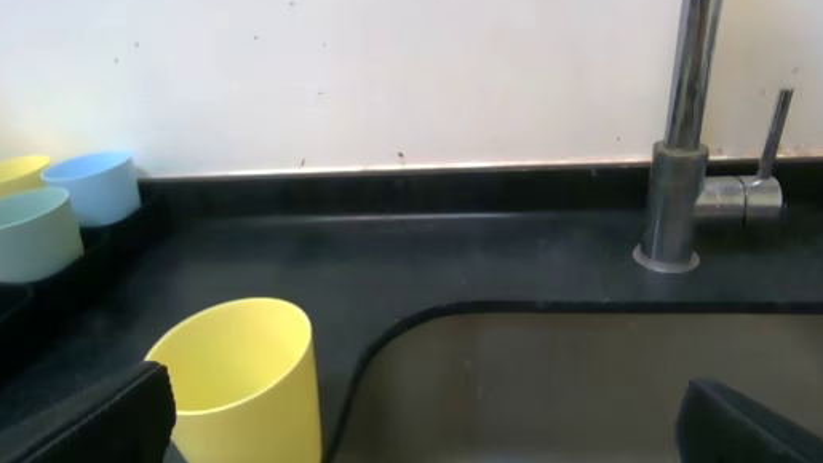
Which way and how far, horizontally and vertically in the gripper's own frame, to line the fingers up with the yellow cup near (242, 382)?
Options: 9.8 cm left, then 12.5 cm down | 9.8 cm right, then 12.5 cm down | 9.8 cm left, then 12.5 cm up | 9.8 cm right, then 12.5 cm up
9.8 cm left, then 12.5 cm down

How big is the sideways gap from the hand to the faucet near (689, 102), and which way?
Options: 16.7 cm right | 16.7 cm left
16.7 cm right

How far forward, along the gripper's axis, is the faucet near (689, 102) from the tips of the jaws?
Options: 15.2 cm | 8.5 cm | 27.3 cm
27.3 cm

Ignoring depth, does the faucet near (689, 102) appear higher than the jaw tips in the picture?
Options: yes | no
yes

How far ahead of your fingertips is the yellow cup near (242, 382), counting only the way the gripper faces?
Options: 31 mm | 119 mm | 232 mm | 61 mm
119 mm

